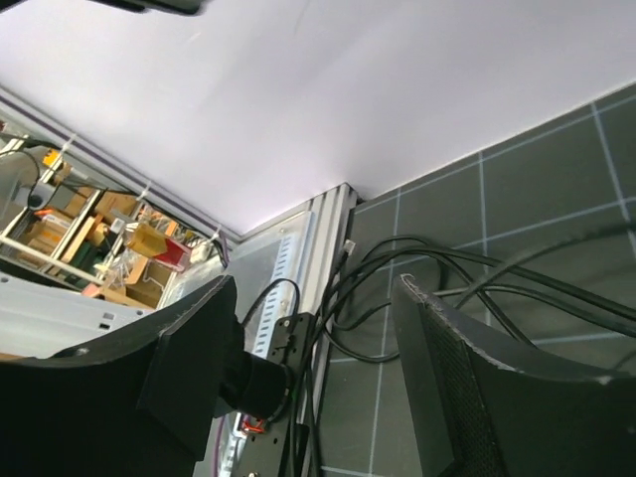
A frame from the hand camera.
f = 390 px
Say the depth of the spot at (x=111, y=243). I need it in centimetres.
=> approx. 341.8 centimetres
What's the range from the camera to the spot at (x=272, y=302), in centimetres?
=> approx. 56.9 centimetres
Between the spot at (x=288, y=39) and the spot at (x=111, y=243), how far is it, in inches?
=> approx. 138.0 inches
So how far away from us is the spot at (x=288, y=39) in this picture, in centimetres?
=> approx. 42.4 centimetres
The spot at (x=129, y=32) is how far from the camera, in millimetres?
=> approx. 450 millimetres
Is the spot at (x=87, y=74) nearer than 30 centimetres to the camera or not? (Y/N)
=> N
